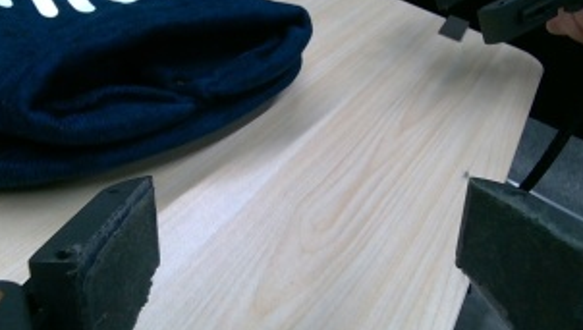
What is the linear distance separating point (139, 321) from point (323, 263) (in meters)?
0.08

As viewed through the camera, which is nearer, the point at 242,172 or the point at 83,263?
the point at 83,263

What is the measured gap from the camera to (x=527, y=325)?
0.254 ft

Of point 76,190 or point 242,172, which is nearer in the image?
point 76,190

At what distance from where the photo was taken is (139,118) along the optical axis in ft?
0.57

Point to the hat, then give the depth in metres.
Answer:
(76, 70), 0.165 metres

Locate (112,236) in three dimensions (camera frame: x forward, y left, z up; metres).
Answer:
(0.073, 0.032, -0.013)

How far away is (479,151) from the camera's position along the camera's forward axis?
272 millimetres

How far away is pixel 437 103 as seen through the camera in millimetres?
304

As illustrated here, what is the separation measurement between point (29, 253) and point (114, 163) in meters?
0.05

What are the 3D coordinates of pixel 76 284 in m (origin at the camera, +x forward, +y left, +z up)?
(0.062, 0.033, -0.018)

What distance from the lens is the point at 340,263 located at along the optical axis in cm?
19.0

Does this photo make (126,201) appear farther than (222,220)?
No

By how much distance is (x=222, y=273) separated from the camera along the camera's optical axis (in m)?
0.17

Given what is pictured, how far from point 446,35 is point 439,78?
0.275 ft

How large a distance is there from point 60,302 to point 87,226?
14mm

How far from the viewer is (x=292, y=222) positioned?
0.658 feet

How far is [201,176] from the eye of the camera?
0.686ft
